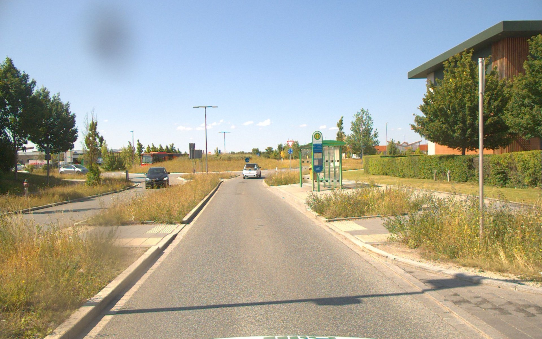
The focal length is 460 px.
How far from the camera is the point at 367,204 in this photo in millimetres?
13377

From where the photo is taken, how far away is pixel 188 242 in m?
9.25

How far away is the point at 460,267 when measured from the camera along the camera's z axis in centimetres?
666

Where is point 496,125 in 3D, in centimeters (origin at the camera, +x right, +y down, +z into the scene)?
(1140, -200, 2346)

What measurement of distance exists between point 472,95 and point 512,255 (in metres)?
19.4

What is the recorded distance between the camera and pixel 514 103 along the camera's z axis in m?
16.7

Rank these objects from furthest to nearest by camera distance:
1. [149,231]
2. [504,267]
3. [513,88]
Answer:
[513,88] > [149,231] > [504,267]

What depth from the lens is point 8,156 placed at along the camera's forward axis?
41.1m

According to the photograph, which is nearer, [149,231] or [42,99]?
[149,231]

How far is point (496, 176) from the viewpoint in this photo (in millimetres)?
20638

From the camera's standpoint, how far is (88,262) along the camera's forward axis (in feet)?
21.2

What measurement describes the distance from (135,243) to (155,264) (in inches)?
78.0

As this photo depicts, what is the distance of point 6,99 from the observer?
34228mm

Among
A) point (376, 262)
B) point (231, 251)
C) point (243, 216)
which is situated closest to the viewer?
point (376, 262)

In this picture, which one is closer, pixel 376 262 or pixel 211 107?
pixel 376 262

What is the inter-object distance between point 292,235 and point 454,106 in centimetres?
1645

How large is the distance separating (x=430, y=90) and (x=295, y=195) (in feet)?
33.4

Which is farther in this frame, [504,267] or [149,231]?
[149,231]

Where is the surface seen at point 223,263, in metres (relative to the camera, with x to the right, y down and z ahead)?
(-0.83, 1.48, 7.33)

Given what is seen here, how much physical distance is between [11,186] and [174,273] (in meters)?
31.6

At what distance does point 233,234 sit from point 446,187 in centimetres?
1273

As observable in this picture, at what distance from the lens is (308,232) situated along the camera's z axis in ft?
35.5

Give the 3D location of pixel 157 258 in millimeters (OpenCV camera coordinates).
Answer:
(-2003, 1484, 7767)
